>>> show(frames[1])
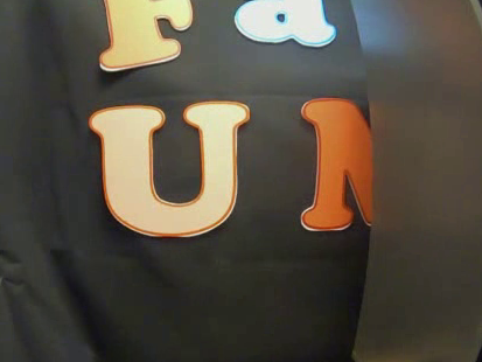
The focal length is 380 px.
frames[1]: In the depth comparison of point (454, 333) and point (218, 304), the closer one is point (454, 333).
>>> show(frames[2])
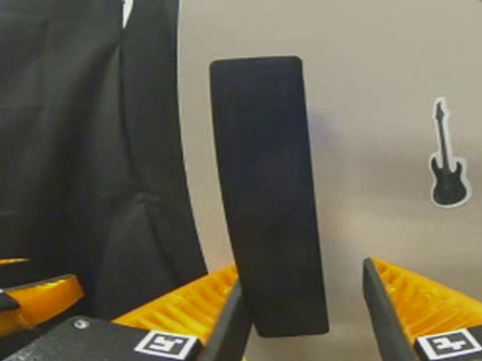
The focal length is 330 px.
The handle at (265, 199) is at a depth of 5.0 inches.
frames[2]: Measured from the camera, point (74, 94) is 22.0 inches away.
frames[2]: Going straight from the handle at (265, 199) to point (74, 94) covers 23.1 inches.
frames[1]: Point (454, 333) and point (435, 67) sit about 14.8 inches from each other.
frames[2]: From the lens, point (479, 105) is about 4.8 inches away.
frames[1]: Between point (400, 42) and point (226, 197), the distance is 19.2 inches.
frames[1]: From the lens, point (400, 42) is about 20.0 inches away.
